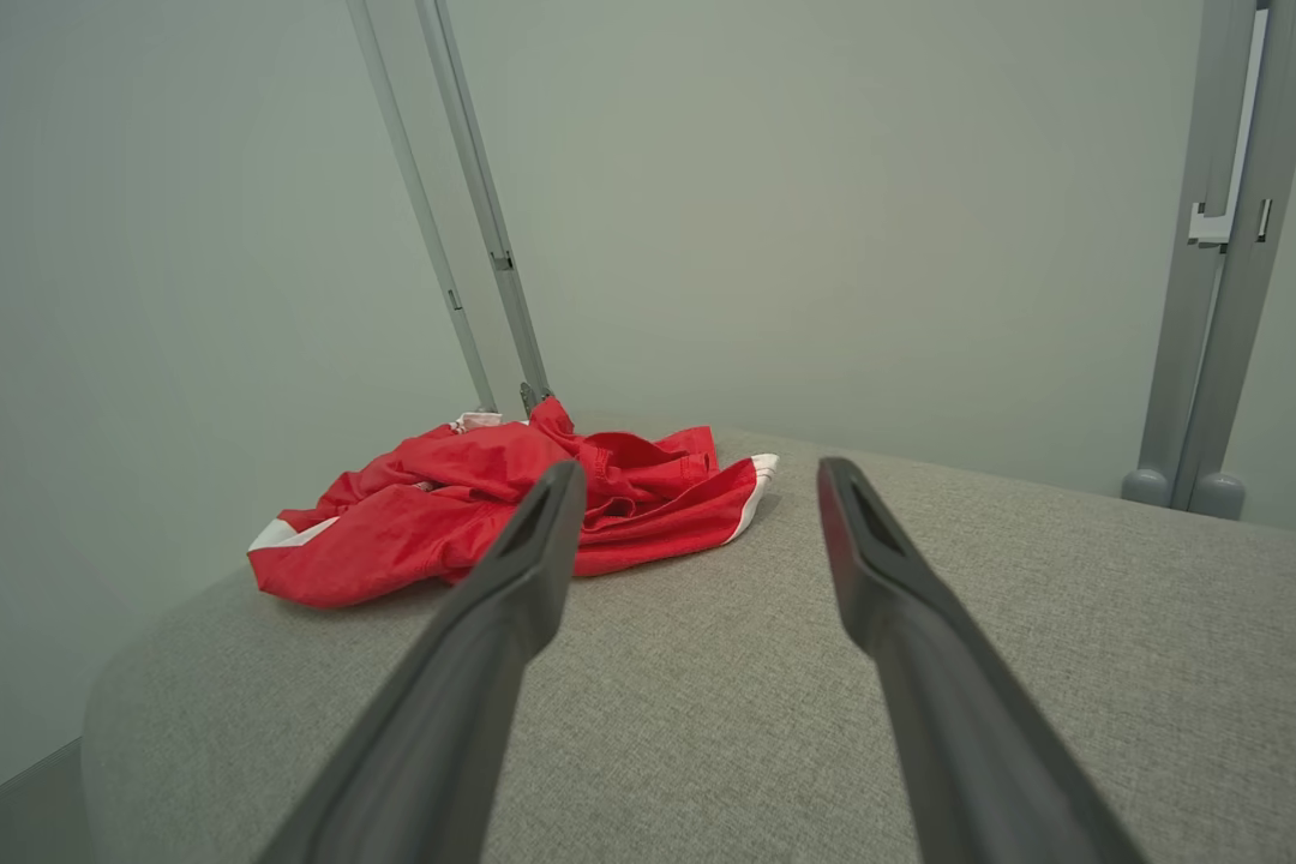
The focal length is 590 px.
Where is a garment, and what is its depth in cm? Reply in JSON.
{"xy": [406, 520], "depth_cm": 34.6}
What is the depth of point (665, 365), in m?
0.865
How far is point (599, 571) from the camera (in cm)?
33.8
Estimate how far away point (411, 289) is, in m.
0.871
